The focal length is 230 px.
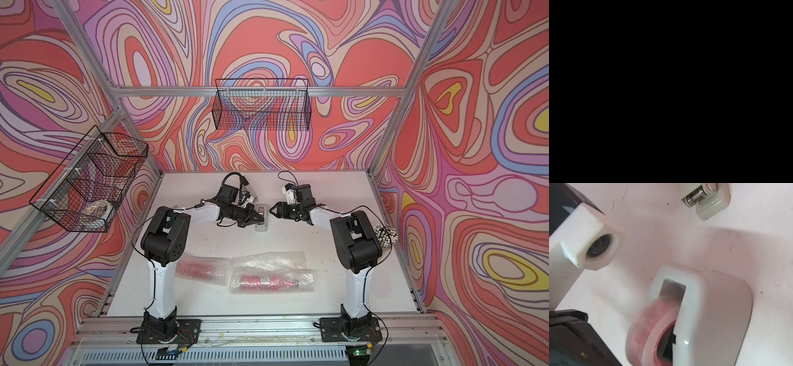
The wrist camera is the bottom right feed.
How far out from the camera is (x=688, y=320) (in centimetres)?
13.7

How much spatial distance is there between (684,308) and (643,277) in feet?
0.422

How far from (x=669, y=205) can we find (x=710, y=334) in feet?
0.516

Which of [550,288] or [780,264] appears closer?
[780,264]

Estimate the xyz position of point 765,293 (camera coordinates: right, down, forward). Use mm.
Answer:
(65, 12, 150)

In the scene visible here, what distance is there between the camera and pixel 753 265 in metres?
0.161

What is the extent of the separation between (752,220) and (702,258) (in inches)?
2.09

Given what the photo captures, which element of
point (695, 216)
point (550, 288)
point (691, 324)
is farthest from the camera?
point (695, 216)

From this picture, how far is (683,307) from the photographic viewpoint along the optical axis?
14.2 centimetres

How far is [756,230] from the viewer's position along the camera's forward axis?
0.543 feet

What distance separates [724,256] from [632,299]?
130mm

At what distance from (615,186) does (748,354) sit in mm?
307

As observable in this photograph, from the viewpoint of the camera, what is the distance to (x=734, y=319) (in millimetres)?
147

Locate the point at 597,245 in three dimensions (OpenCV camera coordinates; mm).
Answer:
(-46, -17, 162)

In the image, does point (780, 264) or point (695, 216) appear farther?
point (695, 216)

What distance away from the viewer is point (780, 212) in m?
0.154

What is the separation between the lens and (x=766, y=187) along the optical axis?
16.7cm

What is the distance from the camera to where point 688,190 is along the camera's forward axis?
186 millimetres

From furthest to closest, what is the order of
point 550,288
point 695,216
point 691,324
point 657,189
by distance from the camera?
point 657,189 > point 695,216 > point 550,288 > point 691,324

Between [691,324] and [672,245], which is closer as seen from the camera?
[691,324]

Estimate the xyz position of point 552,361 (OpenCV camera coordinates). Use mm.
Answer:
(-67, 48, 149)

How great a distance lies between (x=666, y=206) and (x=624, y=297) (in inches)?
4.27

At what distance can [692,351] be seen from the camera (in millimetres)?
137
